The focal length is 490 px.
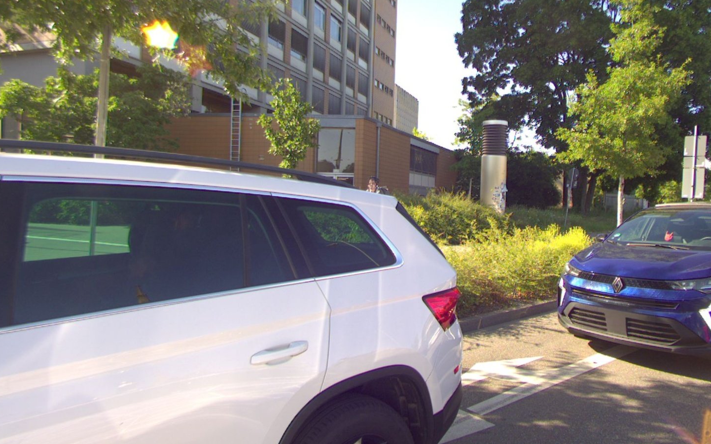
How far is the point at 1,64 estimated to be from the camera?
476 cm

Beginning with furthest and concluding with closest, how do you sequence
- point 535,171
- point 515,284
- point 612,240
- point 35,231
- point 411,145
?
point 535,171, point 411,145, point 515,284, point 612,240, point 35,231

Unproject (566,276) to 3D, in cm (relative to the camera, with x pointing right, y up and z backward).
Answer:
(237, -59, -536)

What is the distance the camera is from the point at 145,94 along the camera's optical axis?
23051 millimetres

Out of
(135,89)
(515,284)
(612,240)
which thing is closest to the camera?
(612,240)

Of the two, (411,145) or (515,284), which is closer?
(515,284)

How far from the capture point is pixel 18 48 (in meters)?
4.18

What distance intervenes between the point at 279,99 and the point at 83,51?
13.2m

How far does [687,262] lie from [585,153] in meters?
6.81

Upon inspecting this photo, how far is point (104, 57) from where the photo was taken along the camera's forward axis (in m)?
4.53

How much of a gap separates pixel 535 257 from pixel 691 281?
3639 millimetres

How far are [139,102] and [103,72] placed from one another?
17.9 meters

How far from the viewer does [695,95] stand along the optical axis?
1079 inches

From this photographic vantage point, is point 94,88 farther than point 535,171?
No

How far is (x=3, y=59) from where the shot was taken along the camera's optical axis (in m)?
4.65

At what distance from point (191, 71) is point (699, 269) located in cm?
508

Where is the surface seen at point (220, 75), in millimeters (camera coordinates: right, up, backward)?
(-1262, 1334, -4689)

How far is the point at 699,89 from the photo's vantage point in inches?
1104

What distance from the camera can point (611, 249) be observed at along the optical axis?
512 cm

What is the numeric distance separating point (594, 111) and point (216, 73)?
30.2 feet

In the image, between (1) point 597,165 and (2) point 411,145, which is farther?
(2) point 411,145

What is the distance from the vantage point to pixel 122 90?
22.7 metres

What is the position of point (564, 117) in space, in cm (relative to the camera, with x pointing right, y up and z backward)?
(1312, 631, -2960)
